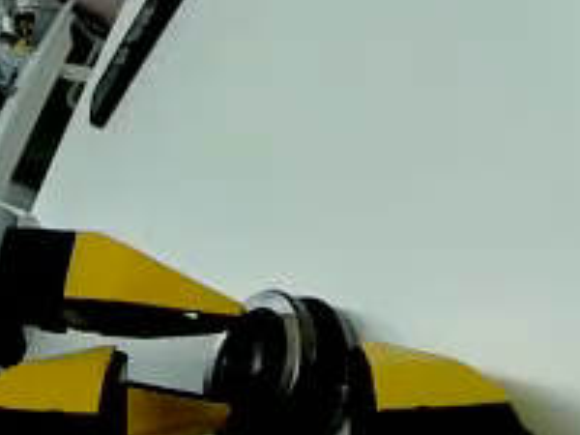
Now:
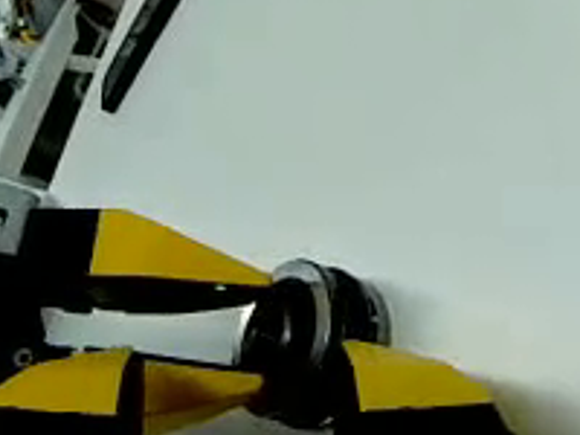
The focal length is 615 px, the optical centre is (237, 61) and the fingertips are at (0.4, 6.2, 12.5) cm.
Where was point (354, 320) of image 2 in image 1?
[325, 350]
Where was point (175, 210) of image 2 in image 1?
[154, 232]
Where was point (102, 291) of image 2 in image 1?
[76, 313]
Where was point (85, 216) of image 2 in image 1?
[62, 237]
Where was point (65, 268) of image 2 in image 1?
[40, 288]
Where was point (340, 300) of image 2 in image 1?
[310, 331]
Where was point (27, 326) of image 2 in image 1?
[6, 340]
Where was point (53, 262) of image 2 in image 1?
[29, 282]
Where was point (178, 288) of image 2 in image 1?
[150, 314]
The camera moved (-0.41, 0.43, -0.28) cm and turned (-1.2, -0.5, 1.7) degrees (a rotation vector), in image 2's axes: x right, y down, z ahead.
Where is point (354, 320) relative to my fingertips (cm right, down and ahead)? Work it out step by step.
Match in image 1: (325, 350)
Lens distortion: too large to triangulate
Estimated depth ≈ 13.0 cm
Right of the camera ≈ 2.7 cm
Down from the camera ≈ 5.9 cm
Offset = (right, down, depth) − fingertips = (2.7, 5.9, 13.0) − (0.4, 6.2, 12.5) = (2.3, -0.3, 0.5) cm
Between the fingers? maybe
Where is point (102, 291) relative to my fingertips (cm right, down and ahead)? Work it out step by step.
Match in image 1: (76, 313)
Lens distortion: too large to triangulate
Estimated depth ≈ 15.0 cm
Right of the camera ≈ -3.5 cm
Down from the camera ≈ 6.0 cm
Offset = (right, down, depth) − fingertips = (-3.5, 6.0, 15.0) − (0.4, 6.2, 12.5) = (-3.9, -0.2, 2.5) cm
Between the fingers? no
